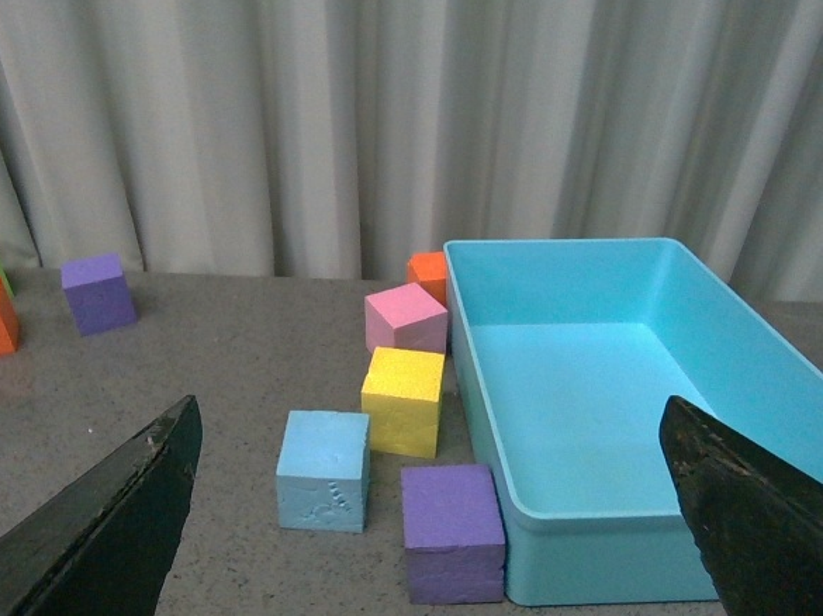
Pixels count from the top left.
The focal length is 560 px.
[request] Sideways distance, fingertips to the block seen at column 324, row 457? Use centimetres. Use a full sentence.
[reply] In the left-right direction, the block seen at column 324, row 457 is displaced from the claw by 4.2 cm left.
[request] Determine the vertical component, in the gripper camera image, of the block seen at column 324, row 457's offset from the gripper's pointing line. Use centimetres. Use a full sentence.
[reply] On the wrist cam picture, the block seen at column 324, row 457 is away from where the fingers aim, vertically, by 22.5 cm down.
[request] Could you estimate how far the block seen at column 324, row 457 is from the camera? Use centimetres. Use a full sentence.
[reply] The camera depth at the block seen at column 324, row 457 is 38.4 cm.
